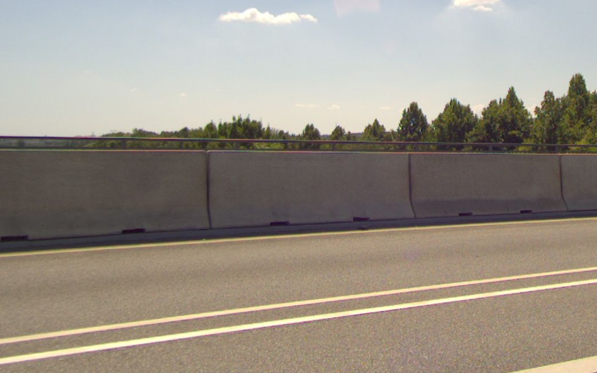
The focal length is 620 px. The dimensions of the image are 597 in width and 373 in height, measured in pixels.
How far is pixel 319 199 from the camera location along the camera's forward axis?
10.2 meters

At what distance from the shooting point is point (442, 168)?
1106cm

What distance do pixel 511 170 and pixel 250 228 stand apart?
5331 mm

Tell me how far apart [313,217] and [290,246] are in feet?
6.37

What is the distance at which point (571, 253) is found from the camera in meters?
7.44

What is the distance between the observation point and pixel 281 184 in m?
10.0

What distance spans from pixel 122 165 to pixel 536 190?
7620 mm

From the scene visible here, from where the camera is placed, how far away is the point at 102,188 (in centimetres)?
909

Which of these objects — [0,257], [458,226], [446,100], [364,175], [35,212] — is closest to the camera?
[0,257]

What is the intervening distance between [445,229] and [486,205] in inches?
85.7

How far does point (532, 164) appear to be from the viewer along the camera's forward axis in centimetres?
1173

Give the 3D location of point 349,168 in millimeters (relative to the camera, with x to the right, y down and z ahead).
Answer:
(878, -298, 10461)

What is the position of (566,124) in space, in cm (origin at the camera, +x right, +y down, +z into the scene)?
(2192, -483, 4762)

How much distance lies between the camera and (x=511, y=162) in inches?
456

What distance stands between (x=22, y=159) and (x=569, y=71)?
53.4 m

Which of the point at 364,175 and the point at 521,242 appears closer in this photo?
the point at 521,242

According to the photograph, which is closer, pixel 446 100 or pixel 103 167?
pixel 103 167

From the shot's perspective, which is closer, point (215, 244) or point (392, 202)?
point (215, 244)

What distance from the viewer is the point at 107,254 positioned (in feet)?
25.5

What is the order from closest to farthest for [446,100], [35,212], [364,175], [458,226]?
[35,212], [458,226], [364,175], [446,100]

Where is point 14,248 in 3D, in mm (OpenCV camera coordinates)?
(-3353, 695, 8137)

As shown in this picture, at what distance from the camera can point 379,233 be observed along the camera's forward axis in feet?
29.6

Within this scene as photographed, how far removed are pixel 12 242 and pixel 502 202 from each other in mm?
7952
